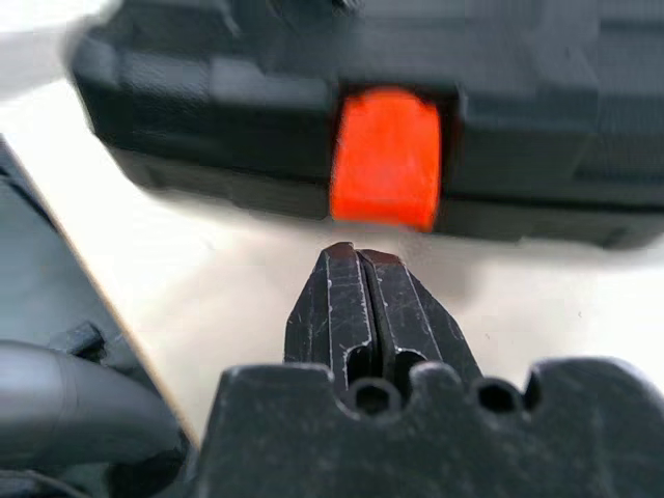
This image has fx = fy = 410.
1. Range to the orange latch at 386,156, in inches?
The depth is 4.3 inches.
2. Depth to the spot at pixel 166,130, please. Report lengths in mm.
Roughly 136 millimeters.
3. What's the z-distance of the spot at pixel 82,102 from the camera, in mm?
I'd say 139 millimeters.
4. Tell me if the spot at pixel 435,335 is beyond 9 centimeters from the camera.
no
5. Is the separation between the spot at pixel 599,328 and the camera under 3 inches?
no
